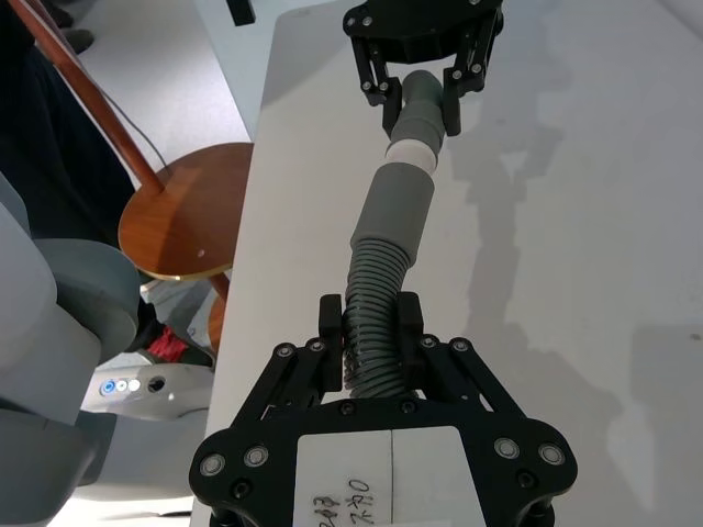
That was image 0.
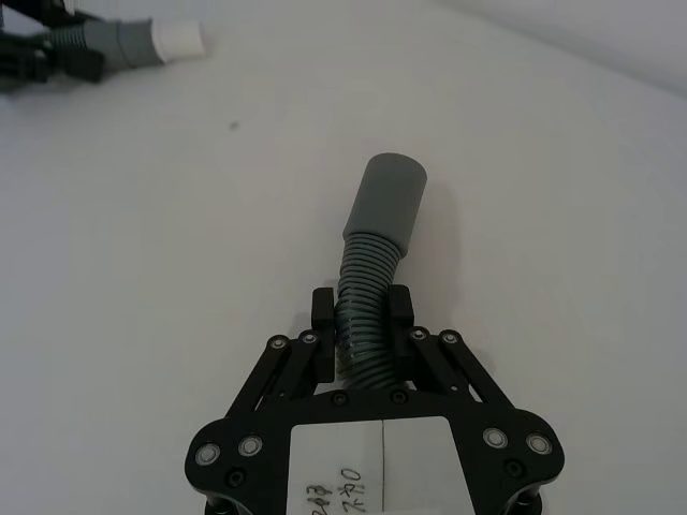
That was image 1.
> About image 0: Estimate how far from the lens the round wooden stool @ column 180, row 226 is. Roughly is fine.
99 cm
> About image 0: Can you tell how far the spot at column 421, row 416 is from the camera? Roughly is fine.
12 cm
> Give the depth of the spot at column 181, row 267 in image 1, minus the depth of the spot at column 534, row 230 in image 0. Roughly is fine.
-17 cm
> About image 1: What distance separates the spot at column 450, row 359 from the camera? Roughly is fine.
15 cm
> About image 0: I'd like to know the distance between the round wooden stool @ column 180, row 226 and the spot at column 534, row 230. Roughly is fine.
83 cm
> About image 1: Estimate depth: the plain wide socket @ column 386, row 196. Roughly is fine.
18 cm
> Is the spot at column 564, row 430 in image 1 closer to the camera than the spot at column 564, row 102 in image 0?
Yes
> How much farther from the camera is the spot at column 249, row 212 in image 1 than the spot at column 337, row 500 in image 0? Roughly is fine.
10 cm
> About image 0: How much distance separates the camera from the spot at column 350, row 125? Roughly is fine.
50 cm
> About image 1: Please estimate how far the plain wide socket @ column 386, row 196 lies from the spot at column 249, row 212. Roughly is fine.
7 cm
